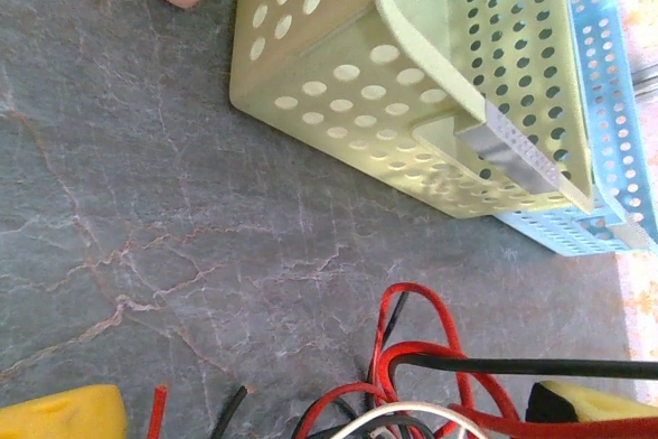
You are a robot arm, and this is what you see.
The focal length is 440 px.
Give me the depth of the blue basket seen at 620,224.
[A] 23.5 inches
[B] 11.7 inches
B
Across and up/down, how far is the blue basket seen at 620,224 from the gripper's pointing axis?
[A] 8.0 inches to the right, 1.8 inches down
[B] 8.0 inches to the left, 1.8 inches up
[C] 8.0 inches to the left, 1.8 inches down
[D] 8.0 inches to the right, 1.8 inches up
A
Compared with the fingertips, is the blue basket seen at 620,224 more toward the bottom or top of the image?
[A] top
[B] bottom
A
